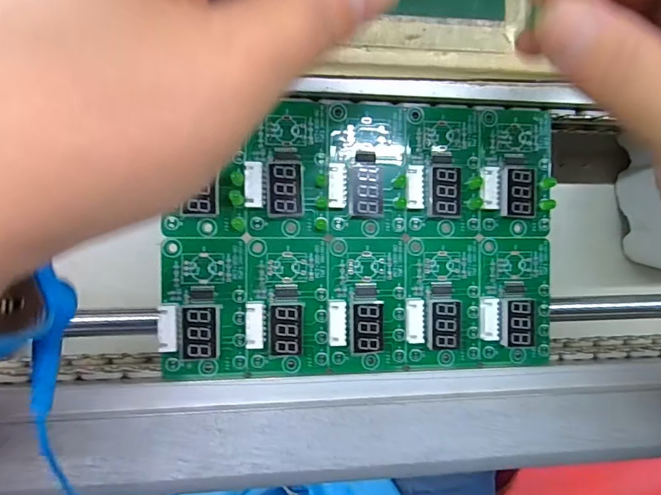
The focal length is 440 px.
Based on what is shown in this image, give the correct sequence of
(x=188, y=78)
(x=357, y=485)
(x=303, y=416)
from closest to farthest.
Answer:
(x=188, y=78)
(x=303, y=416)
(x=357, y=485)

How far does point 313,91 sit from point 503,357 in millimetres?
156

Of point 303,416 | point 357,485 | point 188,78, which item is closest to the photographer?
point 188,78

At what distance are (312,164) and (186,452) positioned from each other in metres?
0.137

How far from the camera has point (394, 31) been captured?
19.0 cm

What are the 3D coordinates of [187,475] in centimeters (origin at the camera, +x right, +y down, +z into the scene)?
(-6.0, 9.7, 19.2)

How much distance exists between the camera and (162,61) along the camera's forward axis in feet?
0.253

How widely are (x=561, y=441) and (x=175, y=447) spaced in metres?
0.173

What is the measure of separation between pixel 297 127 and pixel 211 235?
62 millimetres

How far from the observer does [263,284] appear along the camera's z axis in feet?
0.669

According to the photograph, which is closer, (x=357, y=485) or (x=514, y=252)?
(x=514, y=252)

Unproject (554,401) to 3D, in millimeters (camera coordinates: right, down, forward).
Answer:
(104, 72, 196)

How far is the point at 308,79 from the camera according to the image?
19.6 cm

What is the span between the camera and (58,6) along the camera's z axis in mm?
69

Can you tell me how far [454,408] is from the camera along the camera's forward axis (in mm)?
196

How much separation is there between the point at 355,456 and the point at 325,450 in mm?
14

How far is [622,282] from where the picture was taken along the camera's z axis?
325 millimetres

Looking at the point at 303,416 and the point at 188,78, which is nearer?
the point at 188,78

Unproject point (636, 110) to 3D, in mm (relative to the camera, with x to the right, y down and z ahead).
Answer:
(82, -37, 111)

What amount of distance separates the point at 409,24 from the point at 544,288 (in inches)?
5.51

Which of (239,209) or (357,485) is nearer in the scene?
(239,209)

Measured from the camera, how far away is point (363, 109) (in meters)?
0.205

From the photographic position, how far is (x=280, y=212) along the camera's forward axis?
0.197m
